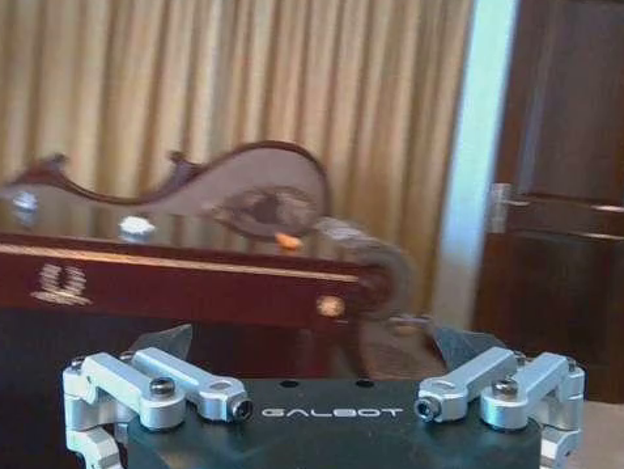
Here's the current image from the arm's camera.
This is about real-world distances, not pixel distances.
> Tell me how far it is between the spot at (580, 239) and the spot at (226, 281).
Roughly 6.7ft.
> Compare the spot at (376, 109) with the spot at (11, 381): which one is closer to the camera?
The spot at (11, 381) is nearer the lens.
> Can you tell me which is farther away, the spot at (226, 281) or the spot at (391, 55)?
the spot at (391, 55)
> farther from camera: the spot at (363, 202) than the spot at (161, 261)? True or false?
True
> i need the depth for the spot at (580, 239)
Approximately 8.1ft.
